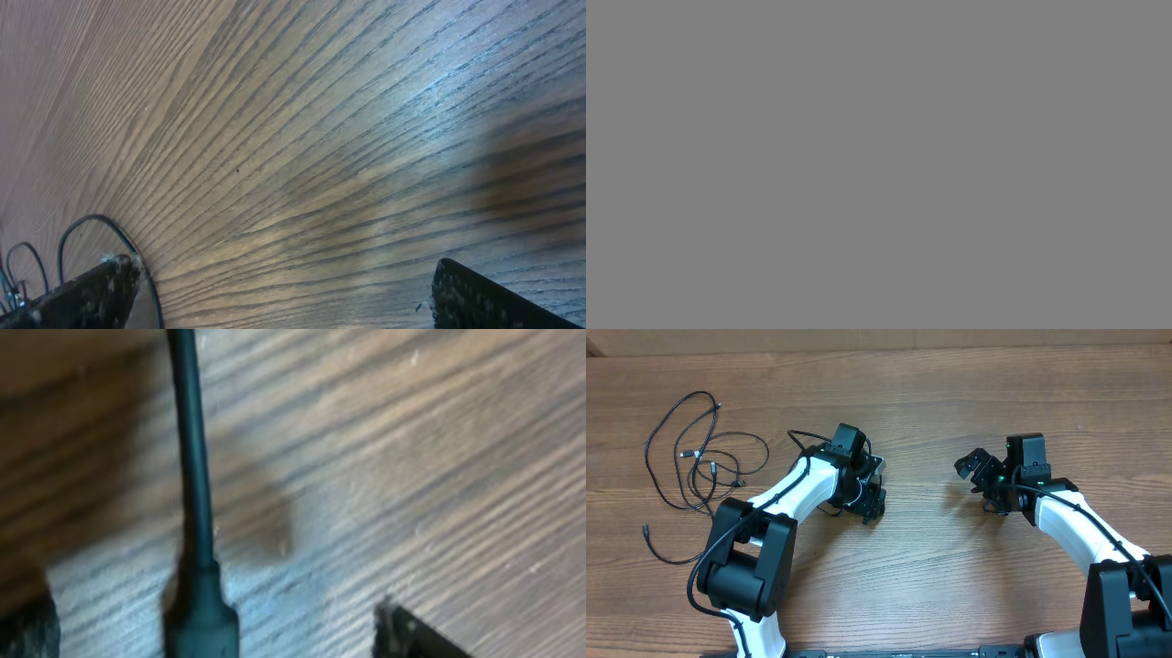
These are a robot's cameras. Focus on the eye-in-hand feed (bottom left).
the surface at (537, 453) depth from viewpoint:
0.135 m
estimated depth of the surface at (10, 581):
0.087 m
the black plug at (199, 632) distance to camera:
0.104 m
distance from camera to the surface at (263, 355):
0.093 m
